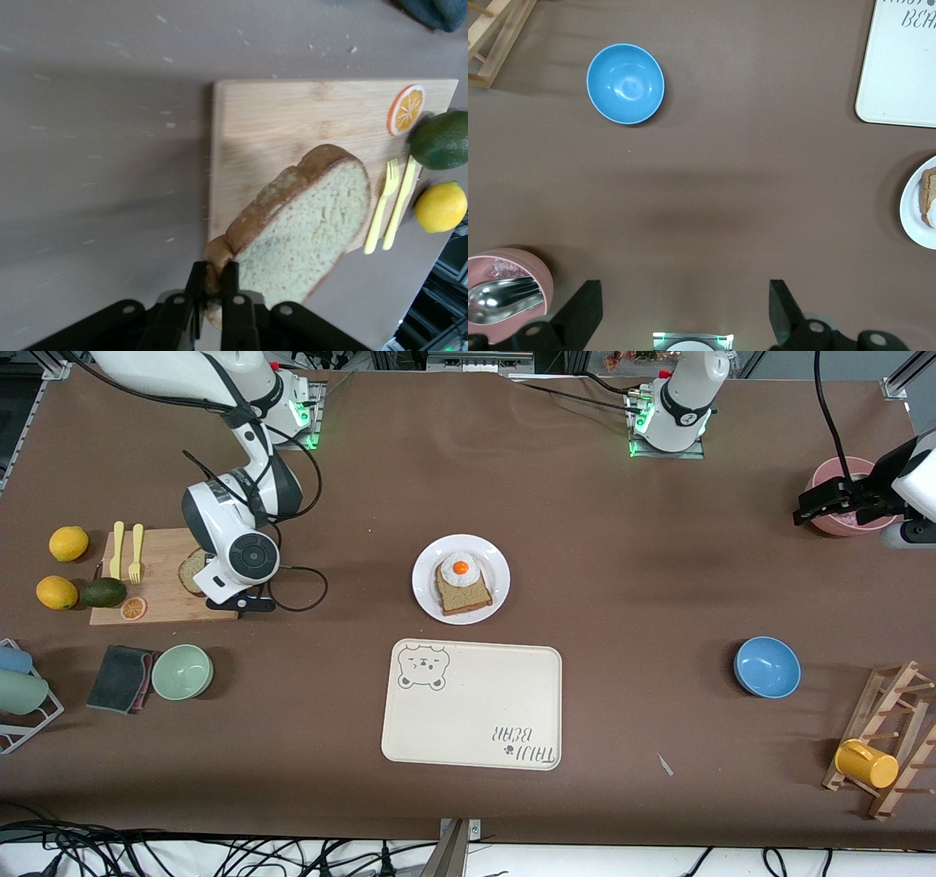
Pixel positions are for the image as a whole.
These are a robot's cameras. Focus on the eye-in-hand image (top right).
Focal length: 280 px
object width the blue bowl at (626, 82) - 135mm.
